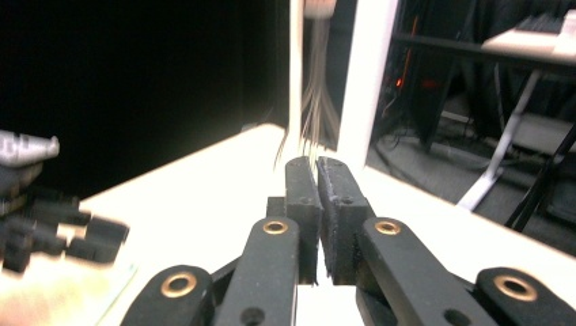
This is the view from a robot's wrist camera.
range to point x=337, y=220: 7.5cm.
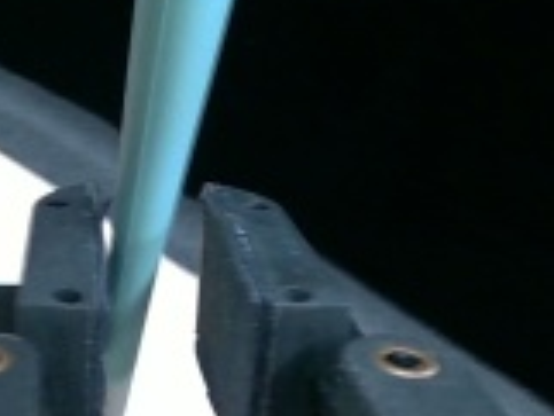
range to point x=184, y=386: 51.0cm.
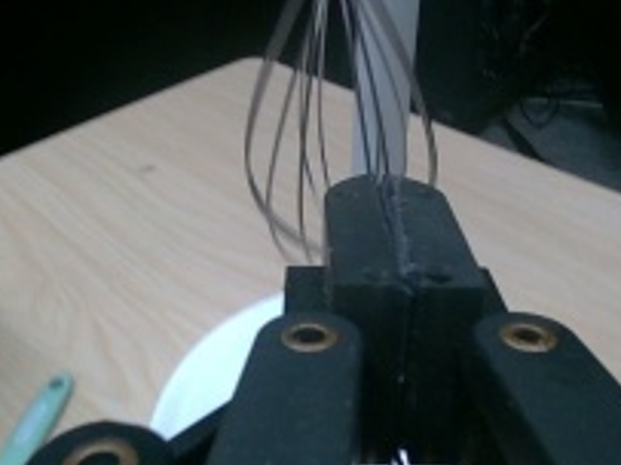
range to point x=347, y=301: 8.4cm.
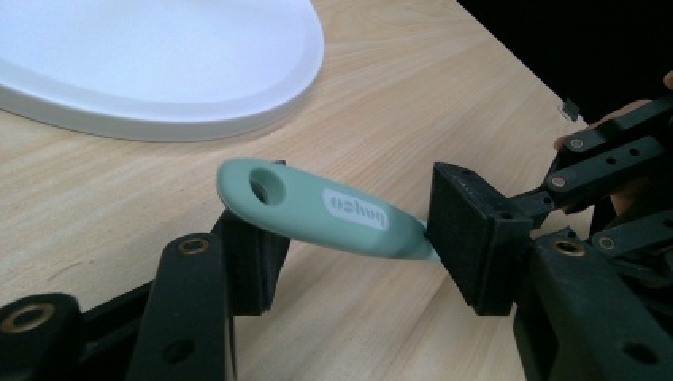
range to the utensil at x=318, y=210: 8.3cm.
